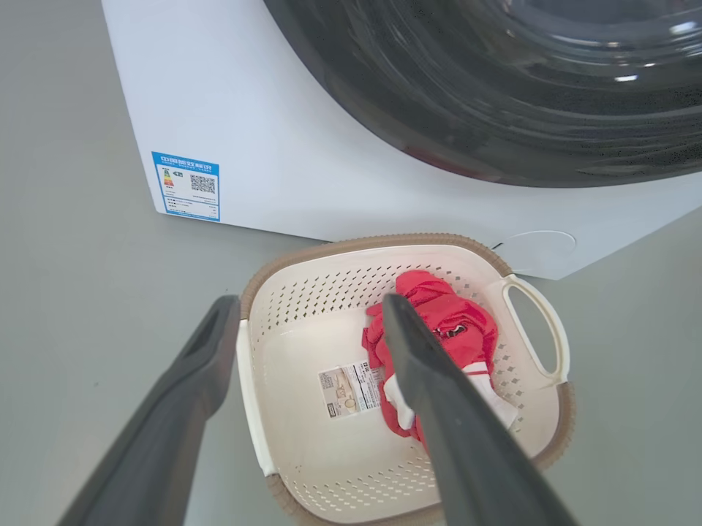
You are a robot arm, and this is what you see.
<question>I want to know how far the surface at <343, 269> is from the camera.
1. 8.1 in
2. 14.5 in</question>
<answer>2</answer>
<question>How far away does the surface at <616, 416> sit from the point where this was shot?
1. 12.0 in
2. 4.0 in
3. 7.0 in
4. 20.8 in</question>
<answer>4</answer>
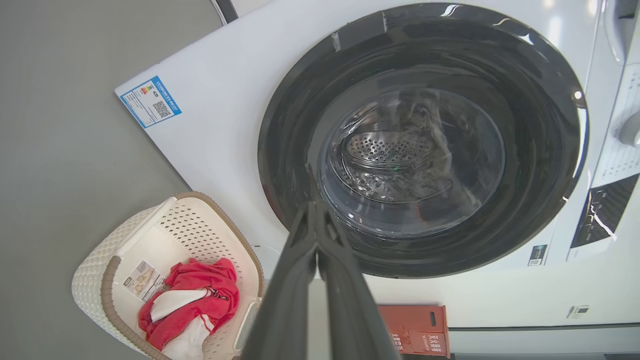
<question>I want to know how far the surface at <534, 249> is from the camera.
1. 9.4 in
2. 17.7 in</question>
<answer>2</answer>
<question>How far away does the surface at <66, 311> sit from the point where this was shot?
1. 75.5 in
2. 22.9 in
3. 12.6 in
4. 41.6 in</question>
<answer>3</answer>
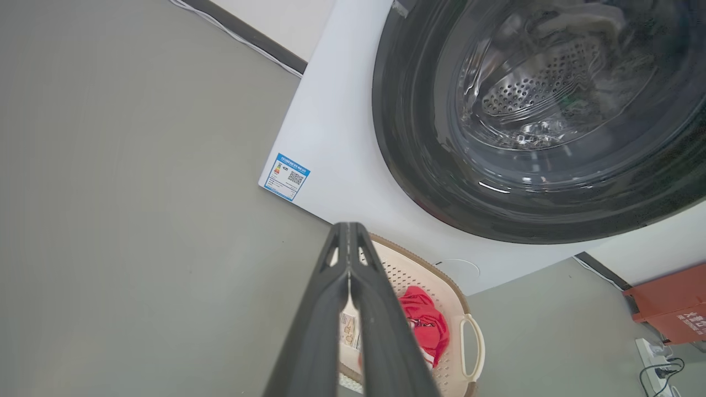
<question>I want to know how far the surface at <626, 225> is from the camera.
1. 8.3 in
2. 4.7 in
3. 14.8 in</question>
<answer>3</answer>
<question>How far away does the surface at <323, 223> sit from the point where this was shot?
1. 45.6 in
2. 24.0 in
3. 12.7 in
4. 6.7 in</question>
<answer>2</answer>
